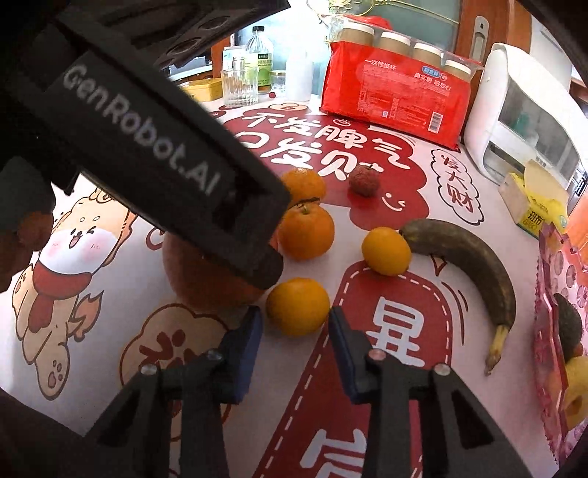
Tell me the distance from the viewpoint to the small orange at (298,305).
[A] 23 cm
[B] 11 cm
B
What's the range from the camera to the spot at (330,252)?
[A] 17 cm
[B] 27 cm
[C] 10 cm
A
The spot at (376,106) — depth?
[A] 56 cm
[B] 32 cm
[C] 18 cm
B
Of the two, the spot at (152,231) and the spot at (197,255), which one is farther back?
[A] the spot at (152,231)
[B] the spot at (197,255)
A
Looking at this photo, is the spot at (146,368) farther from the camera than the spot at (240,101)?
[A] No
[B] Yes
A
So how far away from us is the spot at (145,327) in this picture?
[A] 12 cm
[B] 6 cm
A
